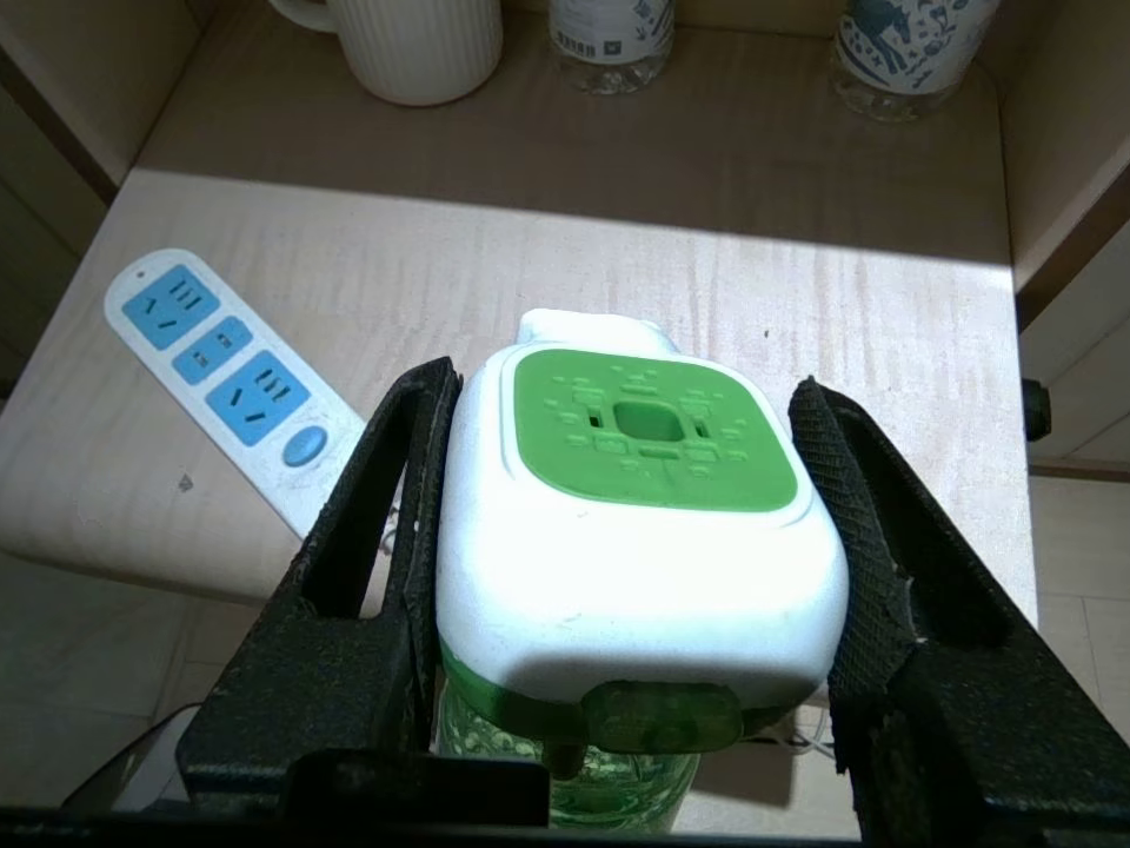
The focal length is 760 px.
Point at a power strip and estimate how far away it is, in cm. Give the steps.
Position in the image: (221, 371)
Edges: (194, 420), (282, 340)
Size in the image = sqrt((282 - 194)**2 + (420 - 340)**2) = 119 px
Actual size ~ 5.5 cm
Depth = focal length * actual size / size in the image = 760 * 5.5 / 119 = 35.1 cm
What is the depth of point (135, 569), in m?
0.356
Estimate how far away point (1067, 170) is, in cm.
32.9
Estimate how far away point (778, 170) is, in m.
0.402
